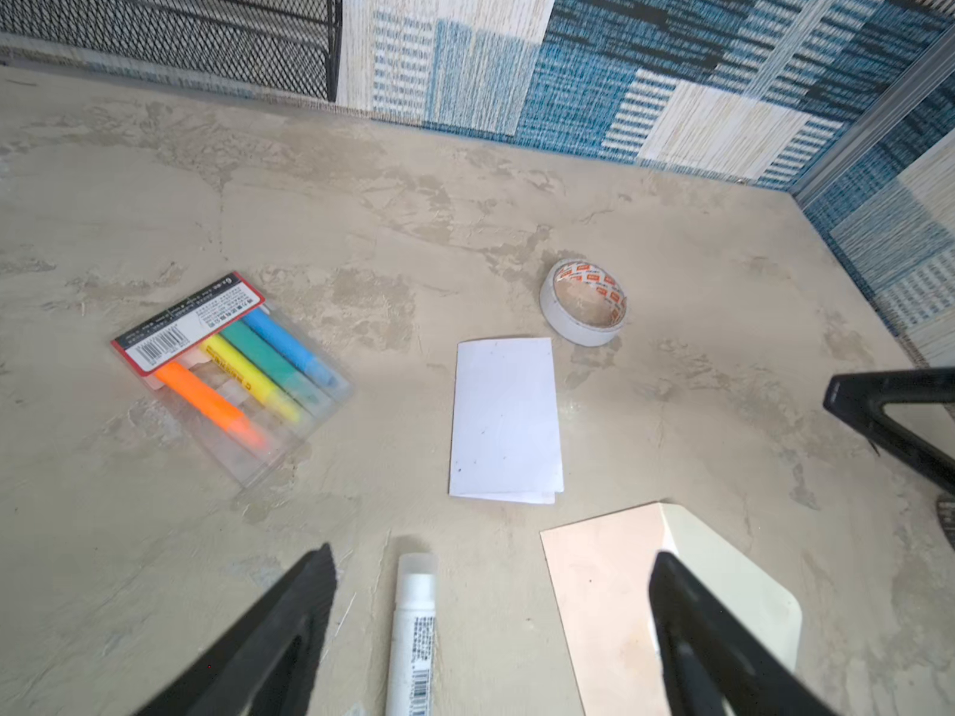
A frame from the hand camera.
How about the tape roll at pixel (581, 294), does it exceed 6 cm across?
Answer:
yes
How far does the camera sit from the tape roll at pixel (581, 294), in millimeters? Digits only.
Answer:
441
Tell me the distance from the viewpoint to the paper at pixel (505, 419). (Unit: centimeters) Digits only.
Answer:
32.1
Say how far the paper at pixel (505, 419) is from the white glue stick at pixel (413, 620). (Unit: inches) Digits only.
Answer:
5.5
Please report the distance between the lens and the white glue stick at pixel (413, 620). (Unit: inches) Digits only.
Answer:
9.2
